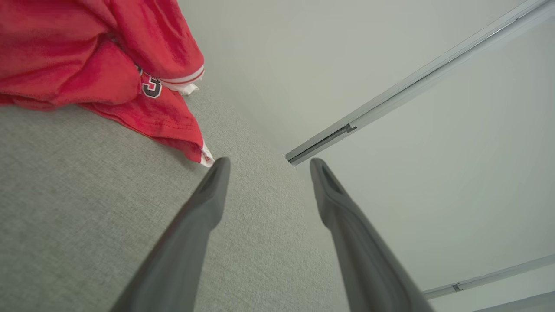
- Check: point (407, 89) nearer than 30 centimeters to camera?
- nope
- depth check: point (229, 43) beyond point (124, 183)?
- yep
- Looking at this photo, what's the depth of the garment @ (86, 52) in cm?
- 15.3 centimeters
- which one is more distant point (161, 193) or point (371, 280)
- point (161, 193)
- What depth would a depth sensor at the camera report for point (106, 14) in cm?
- 14.5 centimeters
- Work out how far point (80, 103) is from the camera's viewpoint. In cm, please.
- 17.1 centimeters
